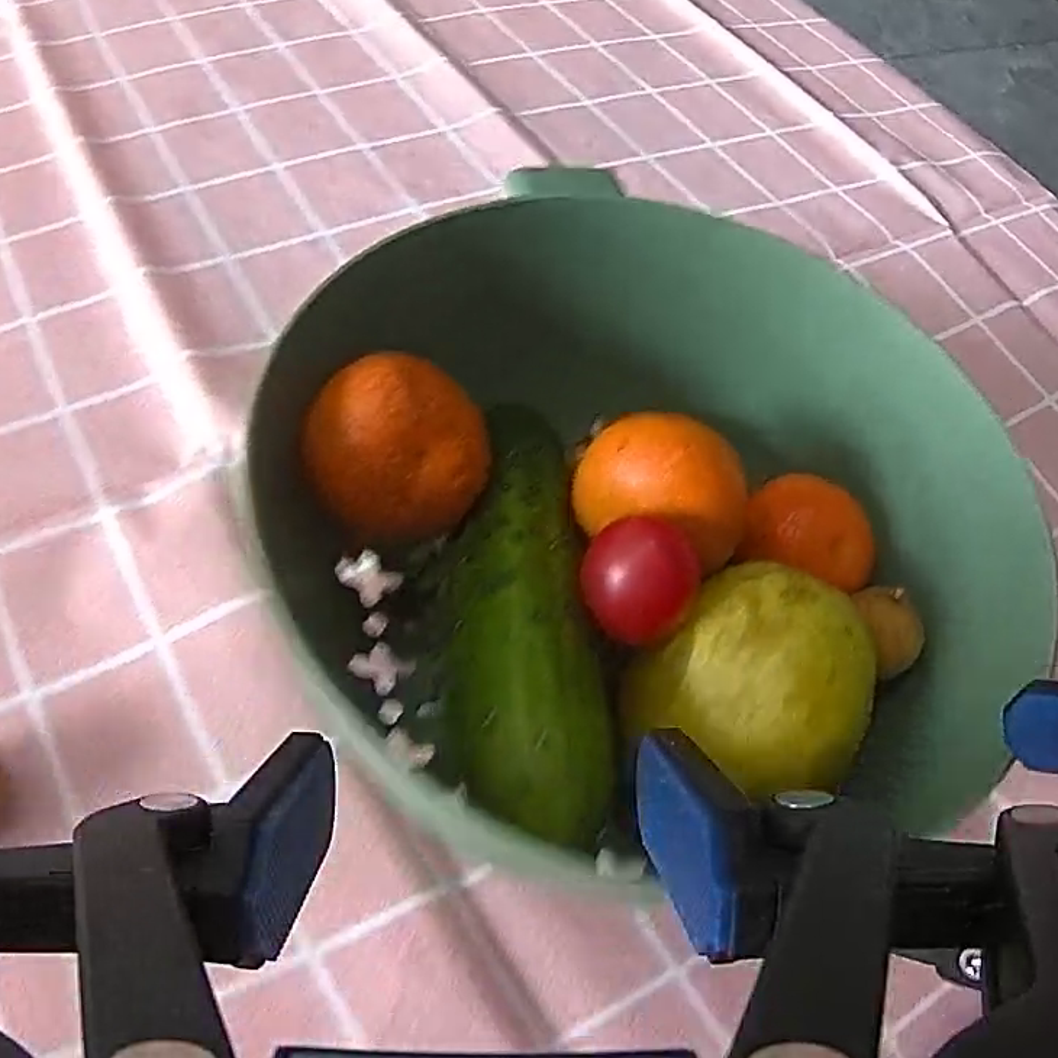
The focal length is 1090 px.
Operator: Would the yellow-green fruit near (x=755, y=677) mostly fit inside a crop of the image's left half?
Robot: no
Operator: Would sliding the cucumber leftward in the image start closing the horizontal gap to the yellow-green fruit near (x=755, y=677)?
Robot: no
